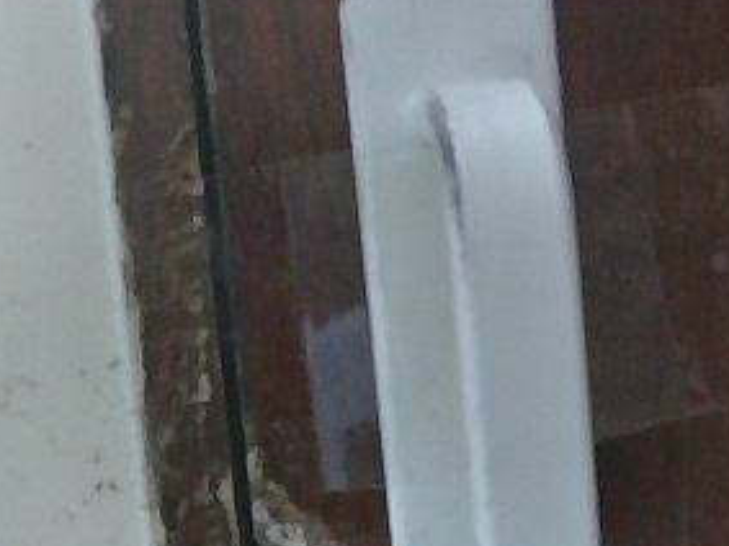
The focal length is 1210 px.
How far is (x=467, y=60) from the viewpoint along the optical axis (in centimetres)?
17.2

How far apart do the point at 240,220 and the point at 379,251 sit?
21 millimetres

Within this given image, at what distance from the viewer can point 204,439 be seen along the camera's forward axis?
0.591 ft

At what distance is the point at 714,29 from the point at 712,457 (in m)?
0.065

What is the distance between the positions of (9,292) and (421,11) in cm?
7.4

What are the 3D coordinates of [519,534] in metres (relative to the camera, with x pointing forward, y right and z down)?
(0.150, 0.019, 0.033)

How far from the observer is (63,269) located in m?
0.184

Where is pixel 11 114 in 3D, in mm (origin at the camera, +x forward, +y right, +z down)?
(181, -52, -23)

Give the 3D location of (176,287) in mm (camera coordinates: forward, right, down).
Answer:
(178, -28, 2)

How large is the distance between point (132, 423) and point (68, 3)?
6.4cm

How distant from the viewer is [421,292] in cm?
17.0

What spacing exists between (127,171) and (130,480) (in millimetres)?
48

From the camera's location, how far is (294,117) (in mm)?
177

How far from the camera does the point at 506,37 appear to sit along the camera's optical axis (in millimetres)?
172

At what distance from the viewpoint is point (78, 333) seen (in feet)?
0.606

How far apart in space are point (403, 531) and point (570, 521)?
0.033 m

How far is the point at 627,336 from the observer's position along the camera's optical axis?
182 mm

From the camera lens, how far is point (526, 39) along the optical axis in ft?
0.566
